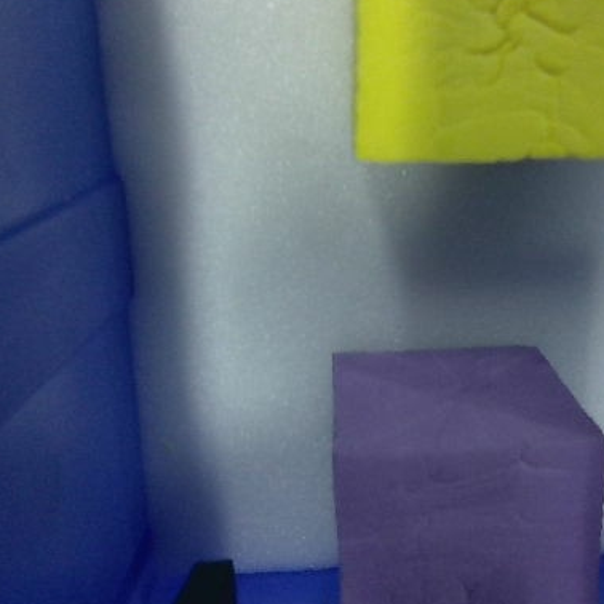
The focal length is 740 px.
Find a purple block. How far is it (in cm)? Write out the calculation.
Position in the image: (462, 526)
Edge pixels: (336, 520), (601, 509)
Size in pixels = √((601 - 336)² + (520 - 509)²) = 265 px
True size ≈ 5.7 cm
Depth = focal length · true size / size in pixels = 740 · 5.7 / 265 = 15.9 cm
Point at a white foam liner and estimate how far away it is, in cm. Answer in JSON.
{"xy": [229, 325], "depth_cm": 20.1}
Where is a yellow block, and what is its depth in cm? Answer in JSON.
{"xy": [521, 39], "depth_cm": 12.6}
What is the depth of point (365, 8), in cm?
12.4
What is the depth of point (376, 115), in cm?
12.9
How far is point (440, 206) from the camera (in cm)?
19.5
